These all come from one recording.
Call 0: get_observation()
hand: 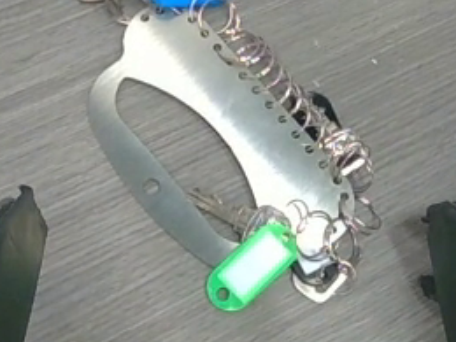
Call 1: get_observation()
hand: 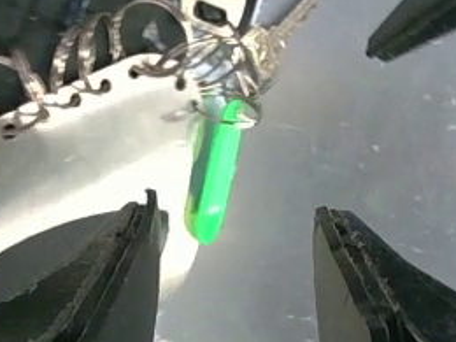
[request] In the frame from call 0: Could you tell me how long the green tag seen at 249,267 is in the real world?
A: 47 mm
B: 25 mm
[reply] A: 47 mm
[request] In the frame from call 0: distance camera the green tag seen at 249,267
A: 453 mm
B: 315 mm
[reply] B: 315 mm
